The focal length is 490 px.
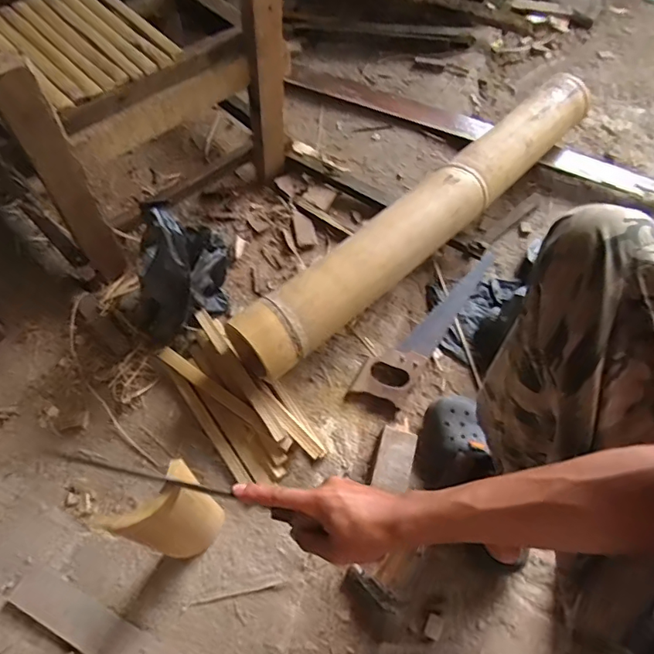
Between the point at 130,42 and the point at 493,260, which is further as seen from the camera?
the point at 493,260

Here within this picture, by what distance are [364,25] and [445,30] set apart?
0.217m

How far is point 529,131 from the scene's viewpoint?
3.367ft

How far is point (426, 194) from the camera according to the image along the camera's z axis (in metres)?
0.876

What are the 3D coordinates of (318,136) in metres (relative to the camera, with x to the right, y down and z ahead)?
(-0.019, -0.451, 1.152)

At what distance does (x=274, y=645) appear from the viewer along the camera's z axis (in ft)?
2.156

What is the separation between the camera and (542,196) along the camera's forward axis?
1143mm

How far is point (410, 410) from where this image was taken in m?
0.858

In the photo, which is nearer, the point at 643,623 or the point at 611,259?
the point at 643,623

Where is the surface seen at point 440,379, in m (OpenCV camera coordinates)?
(0.208, 0.096, 0.893)

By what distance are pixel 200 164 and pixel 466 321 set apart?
0.669 metres

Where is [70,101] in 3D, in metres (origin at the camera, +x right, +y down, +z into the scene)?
(-0.361, -0.318, 0.686)

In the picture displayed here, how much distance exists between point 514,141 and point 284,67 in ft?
1.573

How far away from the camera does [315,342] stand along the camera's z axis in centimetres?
75.6

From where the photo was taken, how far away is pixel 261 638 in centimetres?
65.9

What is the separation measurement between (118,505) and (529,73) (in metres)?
1.479

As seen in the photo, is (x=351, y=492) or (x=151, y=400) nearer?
(x=351, y=492)

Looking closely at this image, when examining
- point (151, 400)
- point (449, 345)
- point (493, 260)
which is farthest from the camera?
point (493, 260)

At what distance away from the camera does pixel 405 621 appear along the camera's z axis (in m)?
0.698

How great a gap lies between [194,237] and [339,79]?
643mm

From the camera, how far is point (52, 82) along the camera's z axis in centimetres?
70.1

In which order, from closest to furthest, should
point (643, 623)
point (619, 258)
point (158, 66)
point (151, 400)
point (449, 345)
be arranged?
1. point (643, 623)
2. point (619, 258)
3. point (158, 66)
4. point (151, 400)
5. point (449, 345)

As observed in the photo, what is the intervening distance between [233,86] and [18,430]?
26.47 inches
